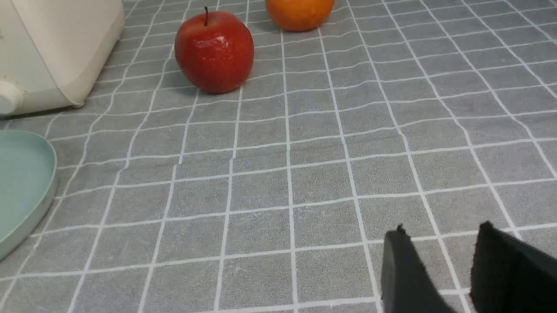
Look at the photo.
Prompt: Jaw opening for the apple, in millimetres? Leave out the unit.
Response: 81

Prompt: Camera distance of the plate, in millimetres? Leave out the unit.
Response: 373

Prompt: Give the depth of the apple relative to the camera. Report lengths in millimetres. Leave out the unit.
Response: 379

